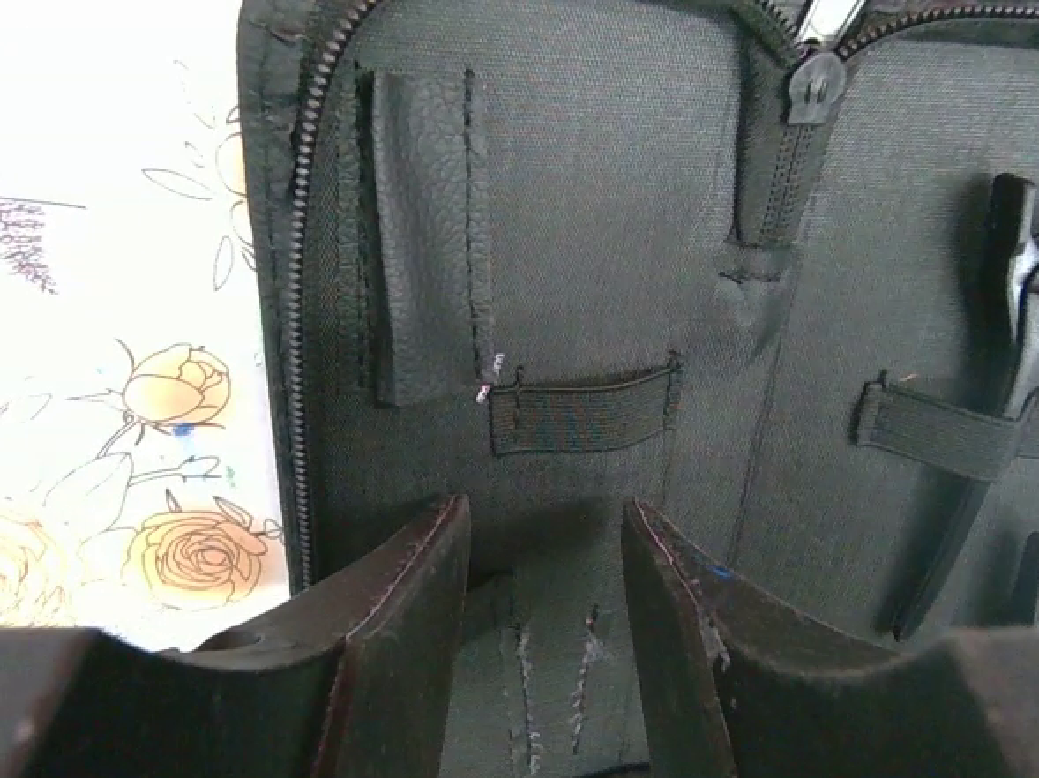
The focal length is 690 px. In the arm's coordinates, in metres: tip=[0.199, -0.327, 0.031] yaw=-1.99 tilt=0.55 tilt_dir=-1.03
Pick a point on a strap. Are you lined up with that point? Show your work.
Strap: at (612, 415)
Spot straight below the gripper: (530, 490)
Offset right in the image ≈ 0.019 m
Offset up in the image ≈ 0.017 m
Image right, in the arm's axes = (cos(yaw), sin(yaw)) = (cos(-1.99), sin(-1.99)) = (-0.407, -0.913)
Image up, in the arm's axes = (-sin(yaw), cos(yaw)) = (0.913, -0.407)
Move = offset right × image right + offset up × image up = 0.019 × (-0.407, -0.913) + 0.017 × (0.913, -0.407) = (0.008, -0.024) m
New position = tip + move = (0.199, -0.327) + (0.008, -0.024) = (0.207, -0.351) m
Distance to move = √(0.008² + (-0.024)²) = 0.025 m
Lined up (within 0.02 m)? 0.025 ≥ 0.02, so no
